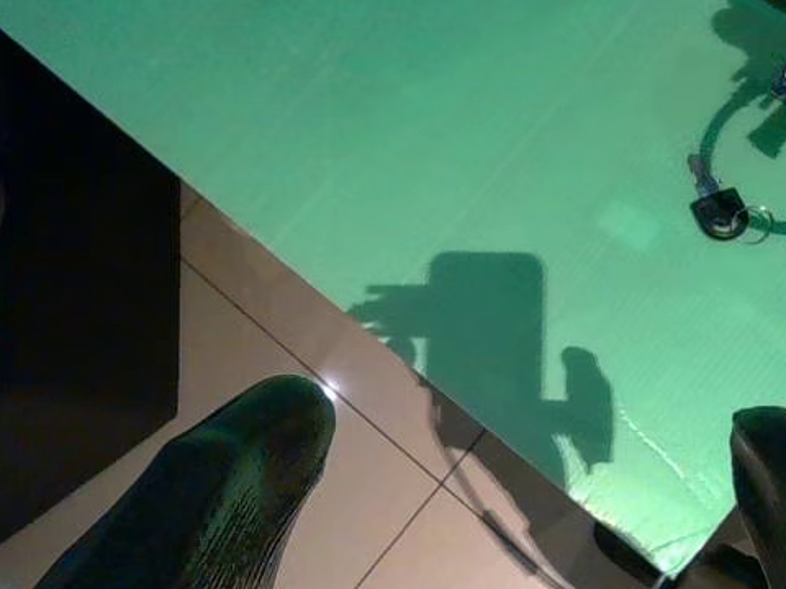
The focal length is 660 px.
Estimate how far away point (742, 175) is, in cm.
27.0
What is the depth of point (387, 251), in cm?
28.6
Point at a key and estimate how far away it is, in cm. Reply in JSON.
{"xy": [721, 211], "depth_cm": 26.8}
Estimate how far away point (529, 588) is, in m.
0.78
